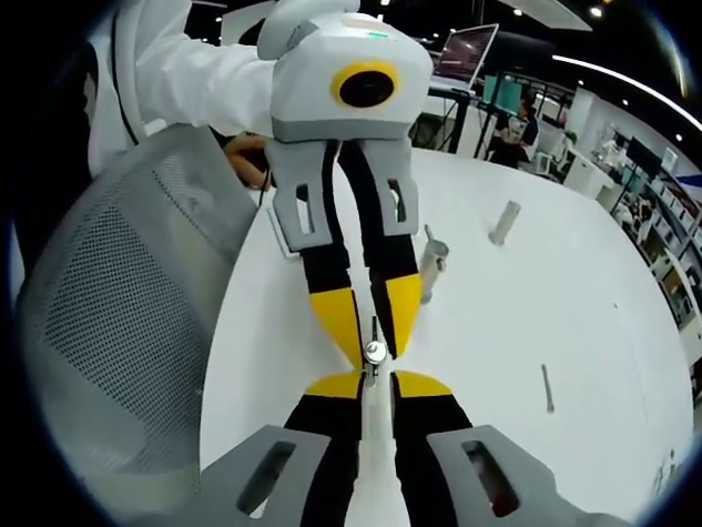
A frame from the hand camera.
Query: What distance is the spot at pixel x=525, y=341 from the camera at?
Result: Estimated at 18.4 centimetres.
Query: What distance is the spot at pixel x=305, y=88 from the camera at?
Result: Estimated at 7.7 centimetres.
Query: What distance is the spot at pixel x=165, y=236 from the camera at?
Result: Estimated at 18.4 centimetres.
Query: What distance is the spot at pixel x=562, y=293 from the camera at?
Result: Estimated at 22.6 centimetres.
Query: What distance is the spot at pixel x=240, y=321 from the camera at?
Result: Estimated at 19.6 centimetres.
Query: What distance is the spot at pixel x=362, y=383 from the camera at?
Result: Estimated at 9.6 centimetres.
